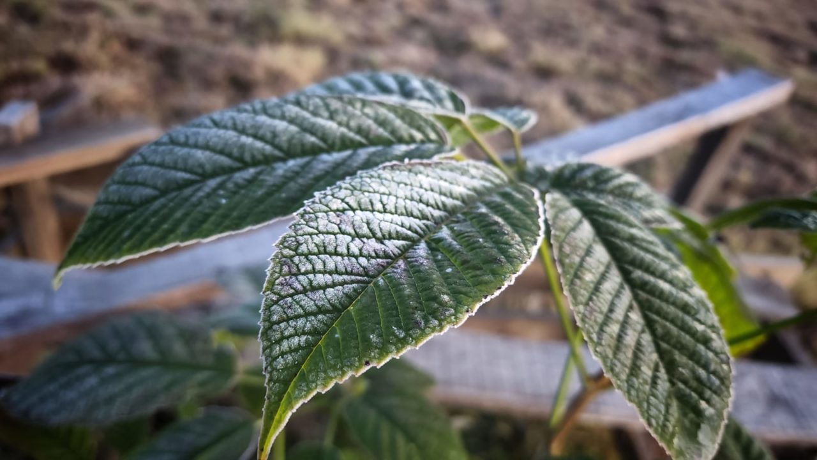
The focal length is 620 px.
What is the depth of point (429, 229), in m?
0.153
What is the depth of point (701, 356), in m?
0.166
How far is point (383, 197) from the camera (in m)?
0.154
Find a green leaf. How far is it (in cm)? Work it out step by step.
Position in the image: (242, 171)
Endpoints: (59, 266), (422, 115)
Apparent span = √((422 - 59)² + (266 - 115)²) = 393 px
True span ≈ 11.6 cm
Depth = focal length × true span / apparent span = 620 × 11.6 / 393 = 18.3 cm
